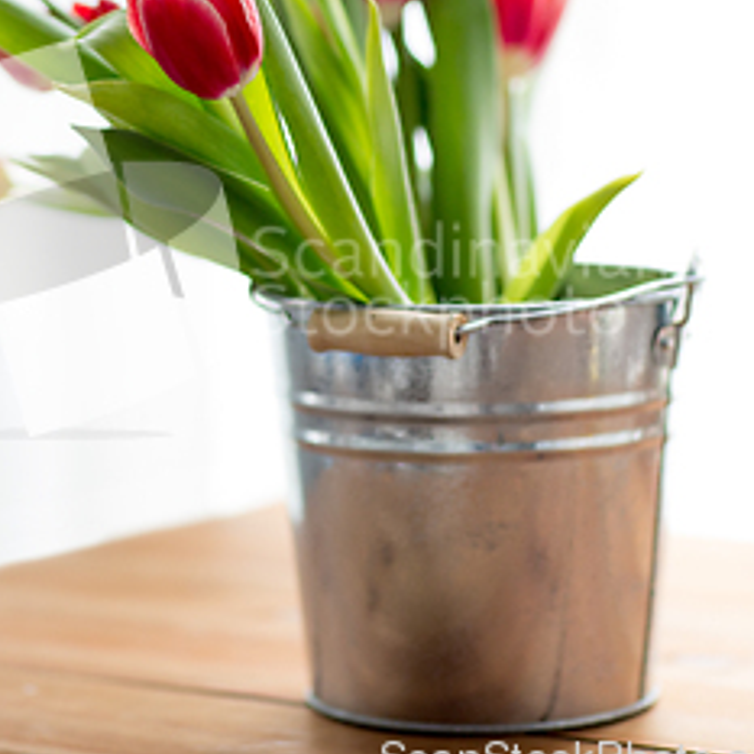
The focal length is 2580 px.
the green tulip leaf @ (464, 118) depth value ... 101 cm
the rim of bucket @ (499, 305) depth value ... 93 cm
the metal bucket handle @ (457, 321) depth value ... 92 cm
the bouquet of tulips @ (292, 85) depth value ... 93 cm
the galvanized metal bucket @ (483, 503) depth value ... 94 cm
